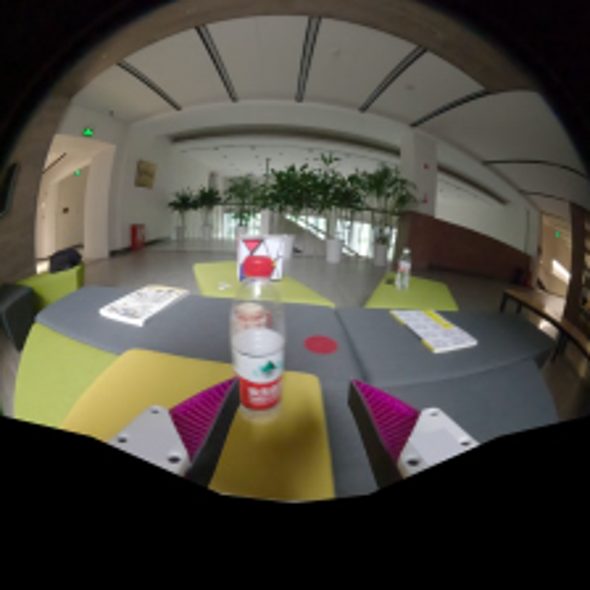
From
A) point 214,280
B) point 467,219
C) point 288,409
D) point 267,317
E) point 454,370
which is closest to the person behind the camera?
point 267,317

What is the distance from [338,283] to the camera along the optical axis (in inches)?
111.65

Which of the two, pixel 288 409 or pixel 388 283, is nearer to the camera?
pixel 288 409

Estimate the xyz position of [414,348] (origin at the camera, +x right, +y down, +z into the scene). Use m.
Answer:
(0.352, 0.161, 0.601)

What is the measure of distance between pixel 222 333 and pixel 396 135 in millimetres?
5389

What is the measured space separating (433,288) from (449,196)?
746.2 centimetres

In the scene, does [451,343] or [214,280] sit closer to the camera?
[451,343]

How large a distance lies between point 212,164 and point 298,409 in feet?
27.87

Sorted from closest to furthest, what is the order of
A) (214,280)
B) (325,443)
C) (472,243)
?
(325,443) → (214,280) → (472,243)

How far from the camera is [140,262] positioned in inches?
128.00

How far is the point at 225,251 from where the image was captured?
4.46 metres

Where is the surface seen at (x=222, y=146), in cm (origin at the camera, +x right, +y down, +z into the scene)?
(-218.6, -444.0, 561.1)

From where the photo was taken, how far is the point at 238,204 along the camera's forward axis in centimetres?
580.8

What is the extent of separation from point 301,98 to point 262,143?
256.9cm

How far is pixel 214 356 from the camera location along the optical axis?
506 mm

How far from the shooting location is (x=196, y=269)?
1.29 metres

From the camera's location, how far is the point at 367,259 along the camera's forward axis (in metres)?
4.84

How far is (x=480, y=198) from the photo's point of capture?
5662 millimetres

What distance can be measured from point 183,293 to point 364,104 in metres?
4.22

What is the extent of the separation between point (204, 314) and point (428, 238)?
15.664ft

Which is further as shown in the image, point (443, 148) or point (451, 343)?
point (443, 148)

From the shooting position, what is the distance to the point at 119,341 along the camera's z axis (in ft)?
1.60

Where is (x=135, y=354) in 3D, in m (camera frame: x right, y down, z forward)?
(-0.352, 0.132, 0.404)
